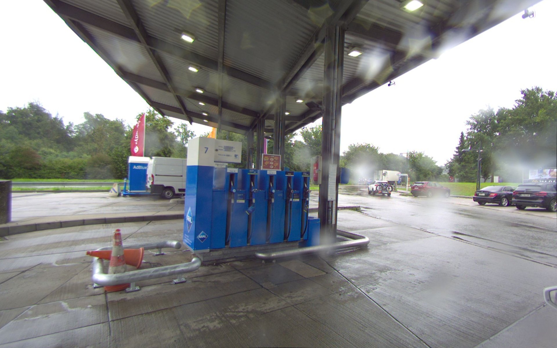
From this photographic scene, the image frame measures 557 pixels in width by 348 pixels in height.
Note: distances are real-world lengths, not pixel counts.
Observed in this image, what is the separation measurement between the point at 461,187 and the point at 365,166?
132ft

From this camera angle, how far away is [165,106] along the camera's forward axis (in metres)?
20.0

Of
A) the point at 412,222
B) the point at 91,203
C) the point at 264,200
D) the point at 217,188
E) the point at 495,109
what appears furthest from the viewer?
the point at 495,109

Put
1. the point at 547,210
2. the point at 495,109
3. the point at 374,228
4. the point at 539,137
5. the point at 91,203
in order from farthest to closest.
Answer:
the point at 495,109 > the point at 539,137 > the point at 547,210 > the point at 91,203 > the point at 374,228

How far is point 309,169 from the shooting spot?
6.38m

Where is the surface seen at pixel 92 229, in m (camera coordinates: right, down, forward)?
(-4.92, 1.33, 7.47)

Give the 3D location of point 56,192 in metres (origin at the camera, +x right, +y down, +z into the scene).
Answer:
(-14.61, 1.03, 18.64)

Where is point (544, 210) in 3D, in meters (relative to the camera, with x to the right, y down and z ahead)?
(14.53, 1.82, 15.73)

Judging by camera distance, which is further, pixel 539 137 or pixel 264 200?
pixel 539 137

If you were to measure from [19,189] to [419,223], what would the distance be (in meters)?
24.8

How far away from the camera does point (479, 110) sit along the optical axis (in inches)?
1917

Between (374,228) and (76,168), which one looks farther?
(76,168)

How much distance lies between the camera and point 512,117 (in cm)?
4364

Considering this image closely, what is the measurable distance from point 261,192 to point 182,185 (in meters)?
1.40

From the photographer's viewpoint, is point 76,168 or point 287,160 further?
point 287,160

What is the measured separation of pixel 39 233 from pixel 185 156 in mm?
4780

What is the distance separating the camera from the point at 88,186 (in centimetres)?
2252

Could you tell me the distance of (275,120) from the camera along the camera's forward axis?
39.8 feet

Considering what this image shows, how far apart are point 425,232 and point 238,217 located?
5.46 metres

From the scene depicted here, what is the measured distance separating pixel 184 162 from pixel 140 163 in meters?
15.8

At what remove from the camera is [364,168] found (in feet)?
251

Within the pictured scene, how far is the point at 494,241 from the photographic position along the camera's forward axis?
277 inches

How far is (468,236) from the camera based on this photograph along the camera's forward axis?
750 cm
